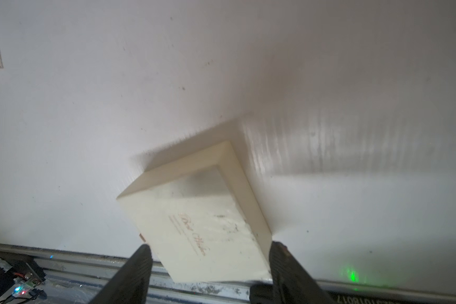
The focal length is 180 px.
The distance separating the cream jewelry box near [191, 208] from the fingertips is 3.1 centimetres.
